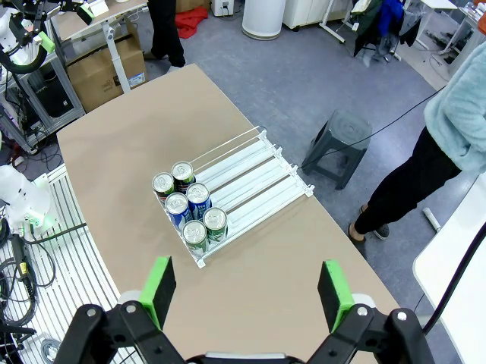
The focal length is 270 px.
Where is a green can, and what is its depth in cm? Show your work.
Position in the image: (215, 219)
Endpoints: (205, 225), (226, 224)
Size in the image = √((226 - 205)² + (225 - 224)²) = 21 px
True size ≈ 4.5 cm
Distance from the camera = focal length × true size / size in the image = 270 × 4.5 / 21 = 57.9 cm
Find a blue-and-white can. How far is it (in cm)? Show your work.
Position in the image: (176, 202)
Endpoints: (169, 215), (188, 207)
Size in the image = √((188 - 169)² + (215 - 207)²) = 21 px
True size ≈ 4.6 cm
Distance from the camera = focal length × true size / size in the image = 270 × 4.6 / 21 = 59.1 cm
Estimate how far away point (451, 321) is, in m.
0.614
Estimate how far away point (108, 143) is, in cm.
80.7
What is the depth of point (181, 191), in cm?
68.1
